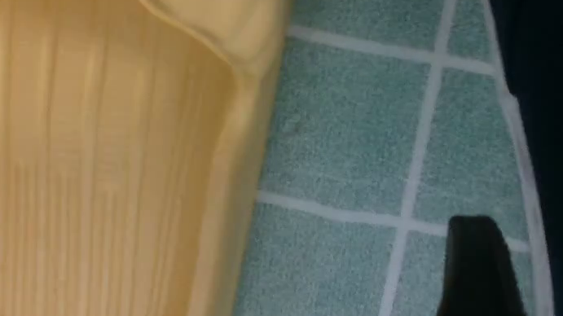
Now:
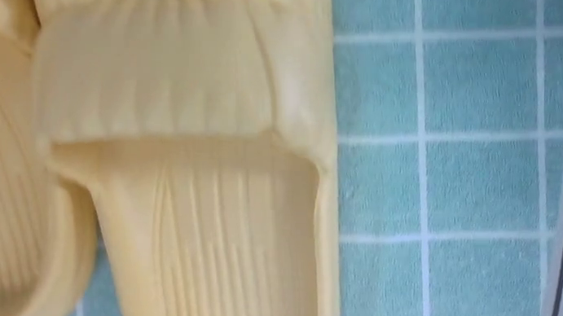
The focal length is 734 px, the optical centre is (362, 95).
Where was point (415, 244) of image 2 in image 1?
[386, 232]
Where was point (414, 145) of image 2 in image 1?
[422, 69]
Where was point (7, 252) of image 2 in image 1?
out of view
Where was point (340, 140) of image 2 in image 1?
[293, 32]
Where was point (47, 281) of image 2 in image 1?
out of view
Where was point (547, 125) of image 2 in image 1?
out of view
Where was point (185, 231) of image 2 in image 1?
out of view
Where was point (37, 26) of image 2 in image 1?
out of view
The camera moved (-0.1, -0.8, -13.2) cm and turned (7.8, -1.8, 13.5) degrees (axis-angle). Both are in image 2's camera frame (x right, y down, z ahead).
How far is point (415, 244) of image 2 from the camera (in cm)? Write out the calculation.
Same point in image 1: (386, 232)
Lens distortion: small
Corrected for the turn = (386, 232) rotated by (-7.8, 1.8, -13.5) degrees = (455, 326)
Shift in y = 326 − 244 = 82 px
Pixels from centre = 326 − 95 = 231 px
Depth = (focal length × move down − pixels from centre × move ahead) ÷ shift = (734 × (-0.8) − 231 × (-13.2)) ÷ 82 = (-587.2 − (-3049.2)) ÷ 82 = 2462 ÷ 82 = 30.0 cm
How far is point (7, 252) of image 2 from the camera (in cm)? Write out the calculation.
Same point in image 1: out of view, so can't triangulate
Depth ≈ 28.4 cm
